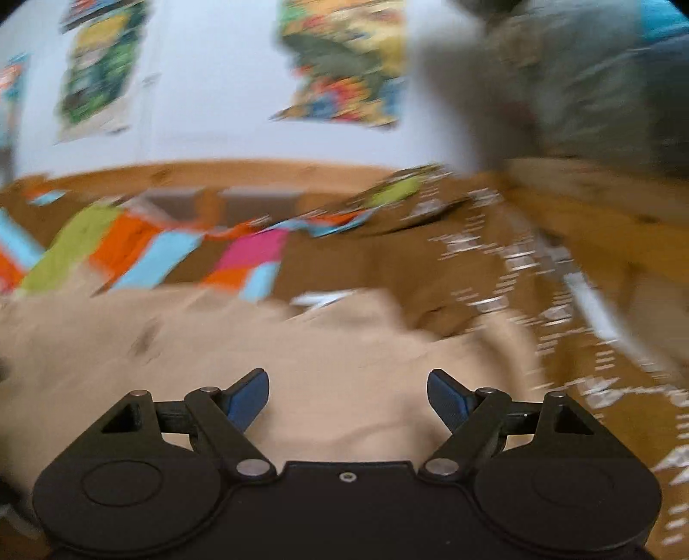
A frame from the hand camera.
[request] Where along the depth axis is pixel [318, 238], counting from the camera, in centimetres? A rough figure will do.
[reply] approximately 47 cm
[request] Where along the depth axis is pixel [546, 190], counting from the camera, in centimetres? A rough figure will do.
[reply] approximately 44 cm
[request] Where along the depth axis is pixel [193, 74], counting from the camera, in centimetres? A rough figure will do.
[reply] approximately 49 cm
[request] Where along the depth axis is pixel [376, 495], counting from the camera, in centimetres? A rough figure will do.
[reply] approximately 5 cm
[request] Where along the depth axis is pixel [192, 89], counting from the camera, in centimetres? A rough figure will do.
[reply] approximately 50 cm
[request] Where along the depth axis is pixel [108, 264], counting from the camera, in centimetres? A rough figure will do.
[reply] approximately 40 cm
